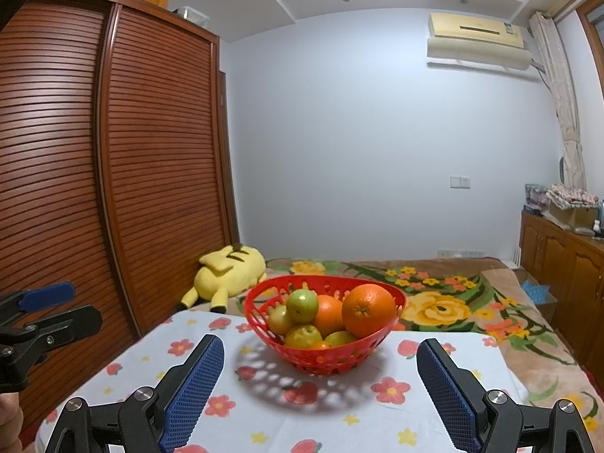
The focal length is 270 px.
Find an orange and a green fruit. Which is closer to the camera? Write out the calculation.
Orange: at (370, 306), depth ≈ 34.1 cm
Green fruit: at (301, 304), depth ≈ 39.0 cm
Compare the depths: 34.1 < 39.0
Closer: orange
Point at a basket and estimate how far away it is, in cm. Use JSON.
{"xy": [333, 360], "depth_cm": 32.9}
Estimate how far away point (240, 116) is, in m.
2.139
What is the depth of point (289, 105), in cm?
201.3
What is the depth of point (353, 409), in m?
0.316
